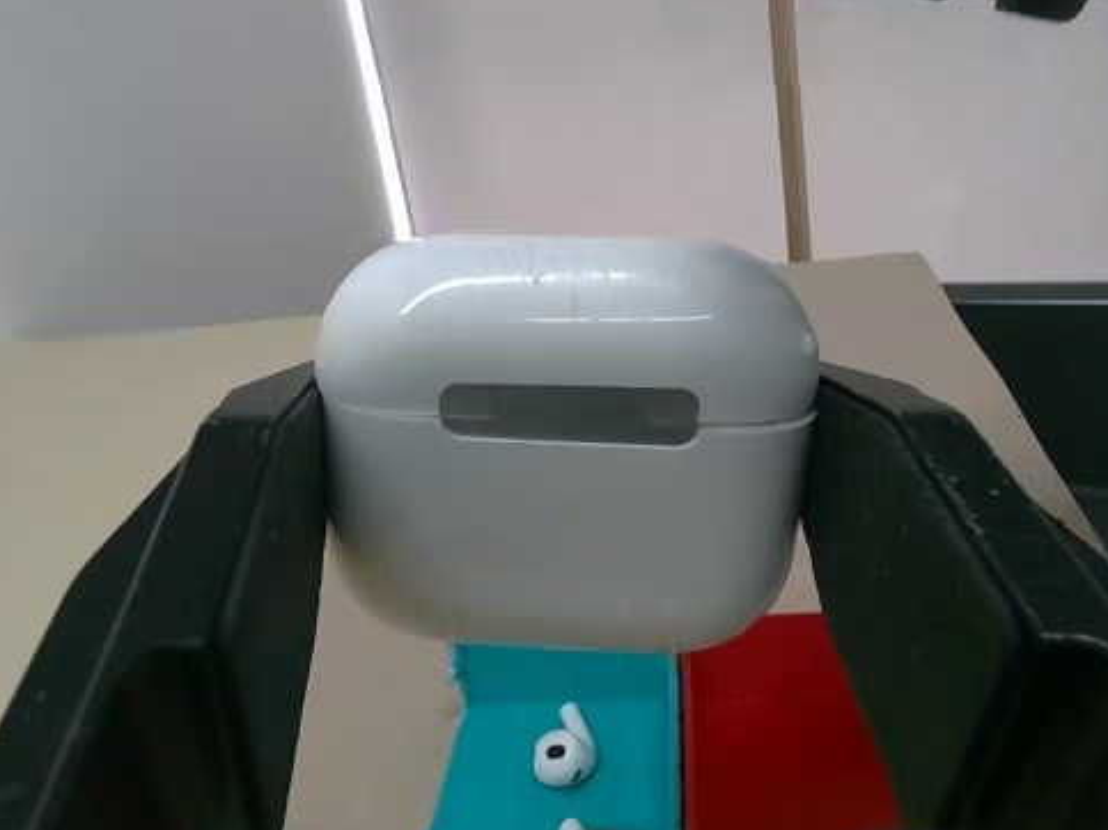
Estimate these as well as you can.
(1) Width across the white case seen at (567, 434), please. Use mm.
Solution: About 46 millimetres.
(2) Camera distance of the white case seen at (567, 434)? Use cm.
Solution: 8.6 centimetres.
